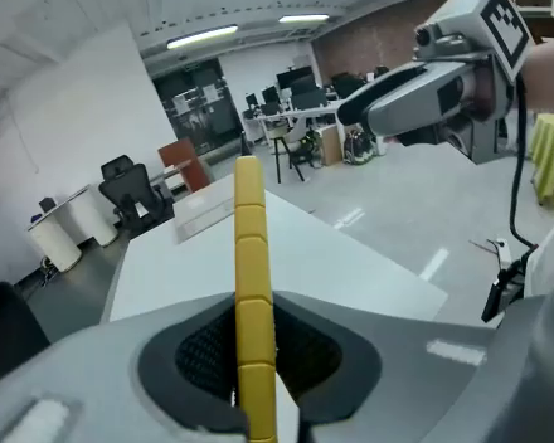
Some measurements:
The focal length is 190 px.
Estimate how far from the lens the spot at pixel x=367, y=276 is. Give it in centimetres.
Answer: Somewhere near 32.0cm.
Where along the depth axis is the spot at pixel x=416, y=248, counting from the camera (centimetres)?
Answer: 123.2cm, roughly.
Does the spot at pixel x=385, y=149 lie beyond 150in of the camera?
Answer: No.
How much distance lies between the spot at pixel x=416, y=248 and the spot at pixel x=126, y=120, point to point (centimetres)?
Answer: Looks like 324.1cm.
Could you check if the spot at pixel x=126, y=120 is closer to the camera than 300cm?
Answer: Yes.
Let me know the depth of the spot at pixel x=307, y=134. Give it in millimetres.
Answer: Somewhere near 2815mm.
